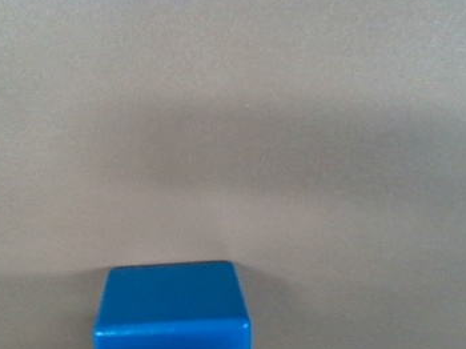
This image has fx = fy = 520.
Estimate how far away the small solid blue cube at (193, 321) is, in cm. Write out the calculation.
Physical size ≈ 4.8 cm
Endpoints: (96, 321), (249, 321)
Size in the image = 249 - 96 = 153 px
Depth = focal length · physical size / size in the image = 520 · 4.8 / 153 = 16.3 cm
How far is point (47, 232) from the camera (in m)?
0.195
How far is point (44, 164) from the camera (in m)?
0.187
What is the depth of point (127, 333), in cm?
15.9
